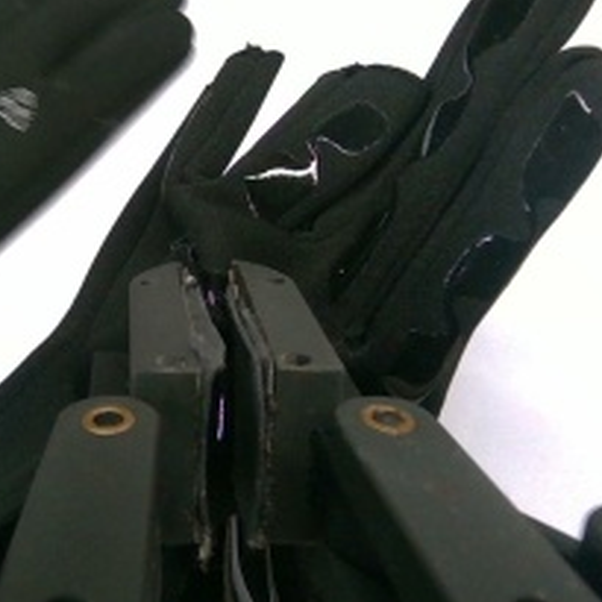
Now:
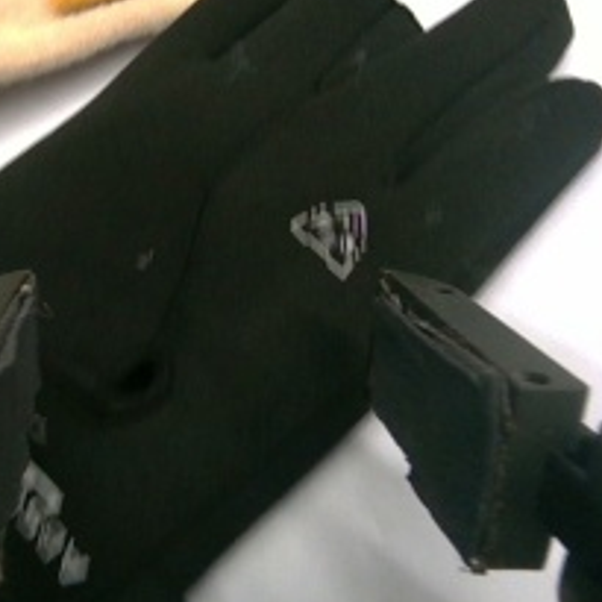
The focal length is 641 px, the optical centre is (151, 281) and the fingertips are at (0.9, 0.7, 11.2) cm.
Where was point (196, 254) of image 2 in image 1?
out of view
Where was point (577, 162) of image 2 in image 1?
[170, 58]
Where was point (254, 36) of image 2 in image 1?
out of view
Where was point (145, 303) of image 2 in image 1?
out of view
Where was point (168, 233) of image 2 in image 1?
out of view
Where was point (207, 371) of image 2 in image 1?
out of view
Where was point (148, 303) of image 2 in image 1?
out of view
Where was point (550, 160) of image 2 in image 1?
[151, 57]
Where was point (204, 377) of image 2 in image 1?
out of view
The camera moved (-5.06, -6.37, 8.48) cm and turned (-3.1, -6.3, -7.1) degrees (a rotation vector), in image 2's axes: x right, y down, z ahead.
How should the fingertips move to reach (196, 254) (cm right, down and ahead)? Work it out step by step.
Same point in image 1: out of view, so can't triangulate
Depth by eye ≈ 12.8 cm
Right of the camera = (x − centre x) × depth / focal length = (196 − 151) × 12.8 / 641 = 0.9 cm
Down from the camera = (y − centre y) × depth / focal length = (254 − 281) × 12.8 / 641 = -0.5 cm
From the fingertips = (right, down, depth) − fingertips = (0.9, -0.5, 12.8) − (0.9, 0.7, 11.2) = (0.0, -1.2, 1.6) cm
Between the fingers? no
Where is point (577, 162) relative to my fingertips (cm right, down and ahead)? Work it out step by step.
Same point in image 1: (170, 58)
Lens distortion: small
Without the rotation = (170, 58) rotated by (3.1, 6.3, 7.1) degrees = (273, 24)
Disparity in x = 273 − 577 = -304 px
Pixels from centre = 273 − 151 = 122 px
Depth = (focal length × move right − pixels from centre × move ahead) / disparity = (641 × (-5.06) − 122 × 8.48) / (-304) = (-3243.46 − 1034.56) / (-304) = -4278.02 / (-304) = 14.1 cm
Right of the camera = (x − centre x) × depth / focal length = (577 − 151) × 14.1 / 641 = 9.4 cm
Down from the camera = (y − centre y) × depth / focal length = (162 − 281) × 14.1 / 641 = -2.6 cm
From the fingertips = (right, down, depth) − fingertips = (9.4, -2.6, 14.1) − (0.9, 0.7, 11.2) = (8.5, -3.3, 2.9) cm
Between the fingers? no
